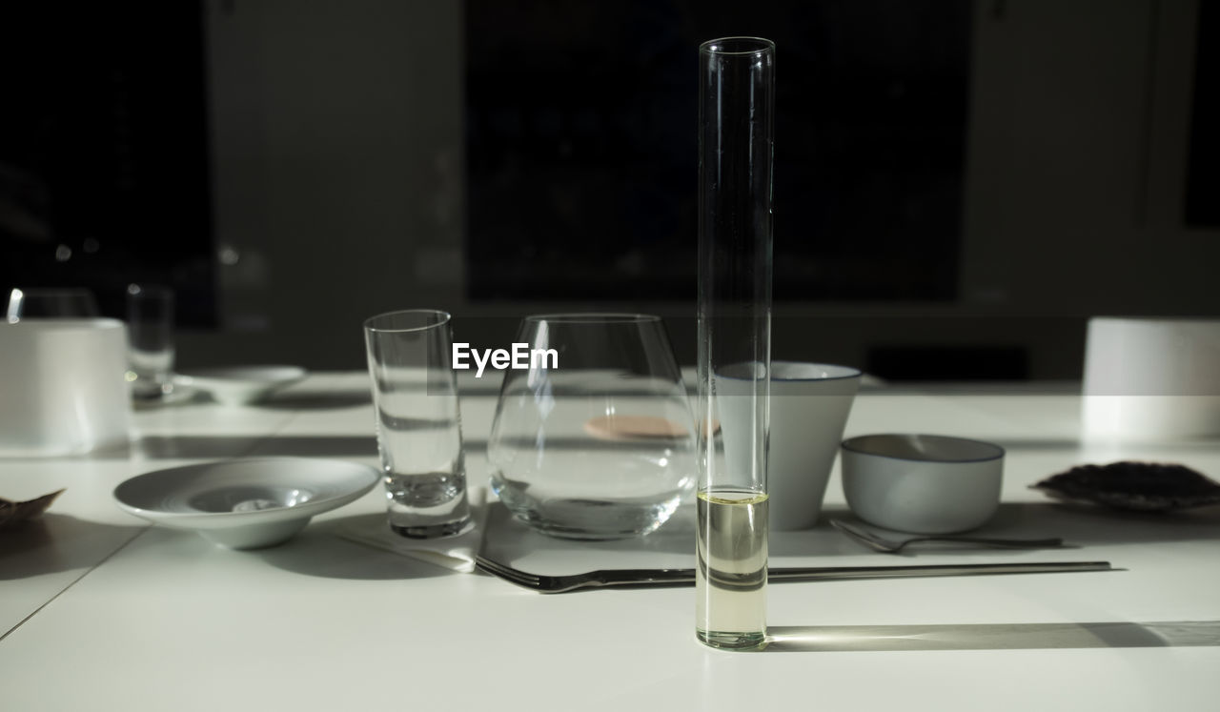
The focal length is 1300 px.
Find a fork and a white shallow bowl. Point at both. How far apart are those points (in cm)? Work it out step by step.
Fork: at (772, 575), depth ≈ 49.2 cm
White shallow bowl: at (244, 497), depth ≈ 55.9 cm
Difference across the image ≈ 22.0 cm
Depth difference = 55.9 - 49.2 = 6.7 cm
Distance = √(difference across the image² + depth difference²) = √(22.0² + 6.7²) = 23.0 cm
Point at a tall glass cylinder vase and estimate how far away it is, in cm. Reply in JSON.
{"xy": [735, 339], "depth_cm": 42.0}
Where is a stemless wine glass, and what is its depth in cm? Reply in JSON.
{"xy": [593, 428], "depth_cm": 50.3}
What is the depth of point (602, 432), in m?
0.502
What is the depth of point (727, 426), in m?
0.417
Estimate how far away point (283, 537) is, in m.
0.525
